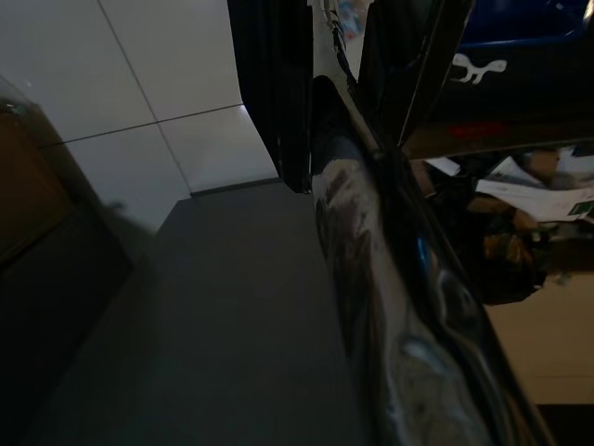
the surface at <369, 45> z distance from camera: 7.2 centimetres
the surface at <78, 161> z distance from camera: 91.7 centimetres
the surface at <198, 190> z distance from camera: 93.6 centimetres
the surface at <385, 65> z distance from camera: 6.9 centimetres
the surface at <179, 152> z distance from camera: 87.6 centimetres
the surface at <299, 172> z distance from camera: 8.4 centimetres
